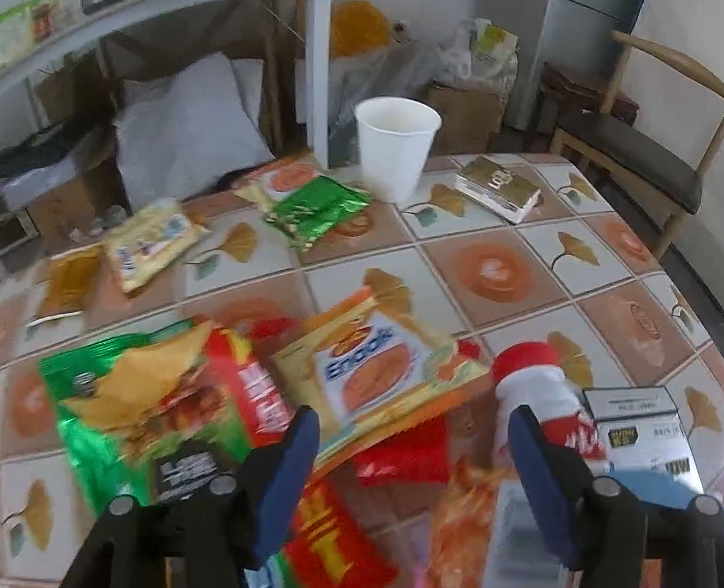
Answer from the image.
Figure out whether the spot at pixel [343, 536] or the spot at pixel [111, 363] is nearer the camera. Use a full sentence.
Of the two, the spot at pixel [111, 363] and the spot at pixel [343, 536], the one nearest the camera is the spot at pixel [343, 536].

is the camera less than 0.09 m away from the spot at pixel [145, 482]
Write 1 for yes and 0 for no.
0

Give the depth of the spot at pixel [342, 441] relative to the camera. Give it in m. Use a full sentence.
Measured from the camera, the spot at pixel [342, 441] is 0.164 m away.

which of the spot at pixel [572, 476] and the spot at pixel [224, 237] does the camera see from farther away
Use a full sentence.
Comparing the spot at pixel [224, 237] and the spot at pixel [572, 476], the more distant object is the spot at pixel [224, 237].

